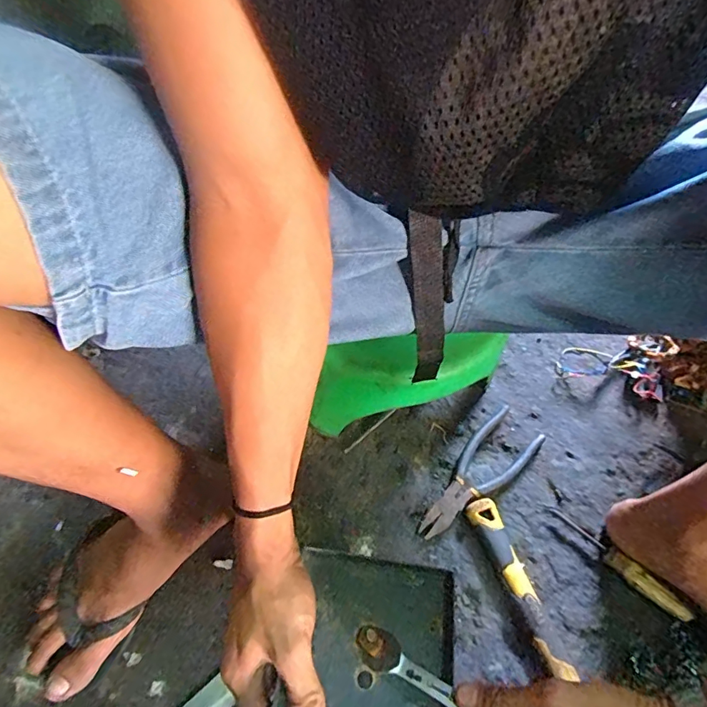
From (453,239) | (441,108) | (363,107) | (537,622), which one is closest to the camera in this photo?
(441,108)

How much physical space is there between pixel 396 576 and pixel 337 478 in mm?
197

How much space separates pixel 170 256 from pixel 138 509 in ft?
0.809

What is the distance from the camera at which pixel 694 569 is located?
45.3 centimetres

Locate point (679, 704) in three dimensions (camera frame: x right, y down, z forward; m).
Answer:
(0.172, 0.185, 0.246)

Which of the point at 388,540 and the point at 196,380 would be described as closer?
the point at 388,540

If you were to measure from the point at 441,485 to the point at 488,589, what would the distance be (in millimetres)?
120

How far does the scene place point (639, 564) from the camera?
0.513m

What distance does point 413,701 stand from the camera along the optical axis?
322 millimetres

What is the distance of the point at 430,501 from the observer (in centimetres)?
55.2

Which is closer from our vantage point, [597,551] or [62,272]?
[62,272]

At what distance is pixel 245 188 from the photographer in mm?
236

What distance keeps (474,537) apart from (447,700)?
9.75 inches

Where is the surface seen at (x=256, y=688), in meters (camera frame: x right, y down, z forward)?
(-0.067, 0.231, 0.321)

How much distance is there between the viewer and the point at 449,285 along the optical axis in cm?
35.1

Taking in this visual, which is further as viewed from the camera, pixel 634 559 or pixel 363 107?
pixel 634 559

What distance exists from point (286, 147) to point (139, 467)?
0.278 meters

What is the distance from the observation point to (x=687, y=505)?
1.439 feet

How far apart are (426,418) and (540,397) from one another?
16.2 cm

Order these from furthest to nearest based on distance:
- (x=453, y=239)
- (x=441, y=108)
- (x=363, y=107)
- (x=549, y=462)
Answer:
(x=549, y=462) > (x=453, y=239) > (x=363, y=107) > (x=441, y=108)

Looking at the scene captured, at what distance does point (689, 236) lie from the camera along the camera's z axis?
0.964ft

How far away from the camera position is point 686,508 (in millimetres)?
441

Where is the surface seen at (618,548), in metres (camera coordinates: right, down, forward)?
(0.299, 0.220, 0.525)
